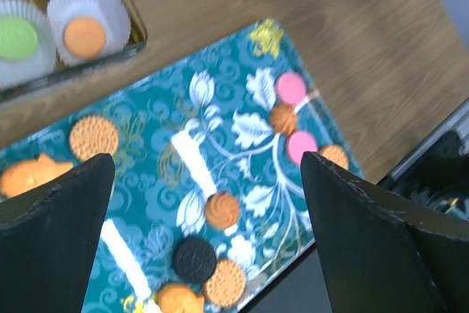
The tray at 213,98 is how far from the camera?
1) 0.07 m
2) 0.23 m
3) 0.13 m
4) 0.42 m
4
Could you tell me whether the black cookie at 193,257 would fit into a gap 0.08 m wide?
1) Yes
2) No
1
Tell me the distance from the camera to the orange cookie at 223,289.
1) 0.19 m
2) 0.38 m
2
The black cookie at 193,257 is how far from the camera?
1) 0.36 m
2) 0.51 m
1
